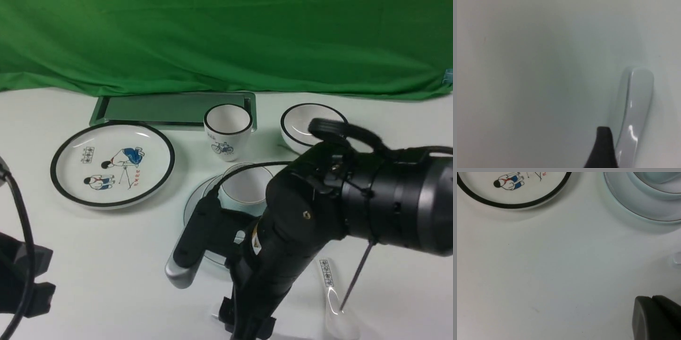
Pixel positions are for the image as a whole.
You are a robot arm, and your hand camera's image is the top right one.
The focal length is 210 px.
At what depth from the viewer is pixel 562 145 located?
0.546 feet

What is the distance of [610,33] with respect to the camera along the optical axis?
156mm

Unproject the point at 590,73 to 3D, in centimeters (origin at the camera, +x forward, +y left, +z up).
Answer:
(16.0, -1.6, 0.8)

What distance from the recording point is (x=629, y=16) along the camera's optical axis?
15.4 cm

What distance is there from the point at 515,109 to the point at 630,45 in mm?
99

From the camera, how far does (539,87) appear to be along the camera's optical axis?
0.532 feet

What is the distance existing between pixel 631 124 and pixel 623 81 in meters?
0.035

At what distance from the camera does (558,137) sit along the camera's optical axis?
16.6cm

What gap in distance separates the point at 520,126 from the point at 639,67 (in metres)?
0.101

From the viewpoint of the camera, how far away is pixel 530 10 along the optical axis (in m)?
0.156

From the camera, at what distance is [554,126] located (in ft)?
0.542

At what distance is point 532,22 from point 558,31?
2.0 centimetres

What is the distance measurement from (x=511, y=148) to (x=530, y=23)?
9.6 centimetres

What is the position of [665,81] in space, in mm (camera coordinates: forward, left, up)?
(158, -74, 2)

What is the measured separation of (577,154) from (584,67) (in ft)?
0.226

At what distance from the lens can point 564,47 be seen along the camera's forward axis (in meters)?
0.158

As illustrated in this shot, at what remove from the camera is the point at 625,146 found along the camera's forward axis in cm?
16.4

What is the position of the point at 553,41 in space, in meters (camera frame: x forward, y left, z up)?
(0.158, 0.011, 0.032)
